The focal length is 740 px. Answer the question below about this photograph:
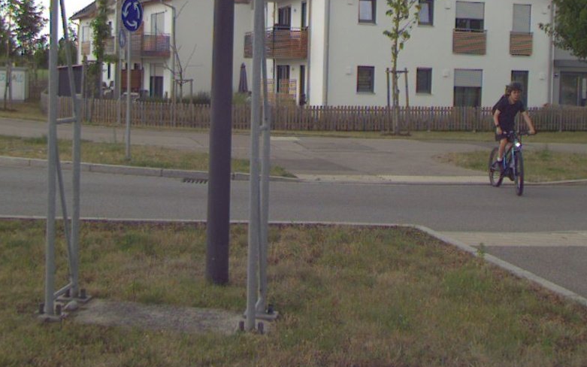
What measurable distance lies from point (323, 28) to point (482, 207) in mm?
22686

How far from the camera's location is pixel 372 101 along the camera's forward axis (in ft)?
106

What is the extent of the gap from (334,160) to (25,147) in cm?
578

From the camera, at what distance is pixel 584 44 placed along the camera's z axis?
60.9ft

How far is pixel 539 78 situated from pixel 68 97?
21.0 metres

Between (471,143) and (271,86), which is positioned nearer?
(471,143)

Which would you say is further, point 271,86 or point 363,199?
point 271,86

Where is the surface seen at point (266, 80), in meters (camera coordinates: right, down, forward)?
(-1.53, -5.45, 40.30)

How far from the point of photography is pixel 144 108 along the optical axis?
1060 inches

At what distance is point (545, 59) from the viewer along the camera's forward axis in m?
34.3

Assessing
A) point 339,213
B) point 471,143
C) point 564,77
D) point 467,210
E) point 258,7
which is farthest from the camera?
point 258,7

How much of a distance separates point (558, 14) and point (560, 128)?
9836 mm

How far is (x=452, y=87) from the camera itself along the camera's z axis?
33963mm

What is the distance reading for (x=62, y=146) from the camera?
14467 mm

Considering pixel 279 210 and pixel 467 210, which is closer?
pixel 279 210

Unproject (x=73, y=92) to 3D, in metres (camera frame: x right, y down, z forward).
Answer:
(-8.64, -3.39, 28.31)

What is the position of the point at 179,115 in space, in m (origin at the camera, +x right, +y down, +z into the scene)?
(-1.99, -1.13, 12.70)

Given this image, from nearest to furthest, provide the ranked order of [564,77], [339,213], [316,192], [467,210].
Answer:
[339,213], [467,210], [316,192], [564,77]

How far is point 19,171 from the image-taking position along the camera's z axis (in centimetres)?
1064

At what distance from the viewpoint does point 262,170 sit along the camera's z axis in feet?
38.3

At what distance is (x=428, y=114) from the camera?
2876cm

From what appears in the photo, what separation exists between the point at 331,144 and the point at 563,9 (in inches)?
276

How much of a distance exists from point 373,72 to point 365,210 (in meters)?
24.0
